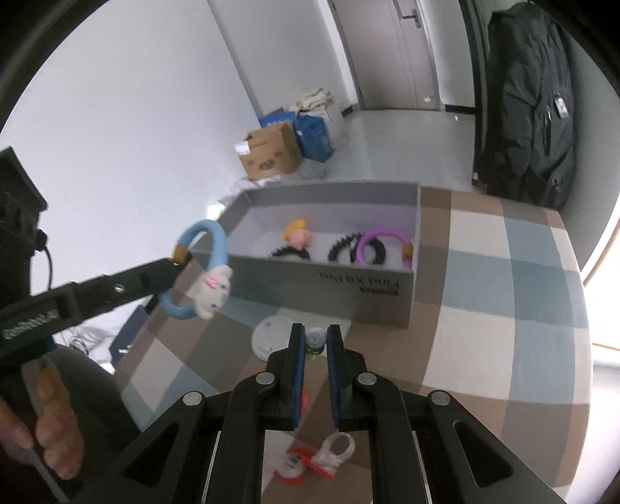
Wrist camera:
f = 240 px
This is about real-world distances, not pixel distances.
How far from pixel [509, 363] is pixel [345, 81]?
Close to 2.625 m.
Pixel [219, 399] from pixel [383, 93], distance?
That's roughly 2.597 m.
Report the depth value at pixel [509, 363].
I'd say 0.113 m.
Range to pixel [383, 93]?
Roughly 1.824 m.
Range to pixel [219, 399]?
Approximately 0.071 m.
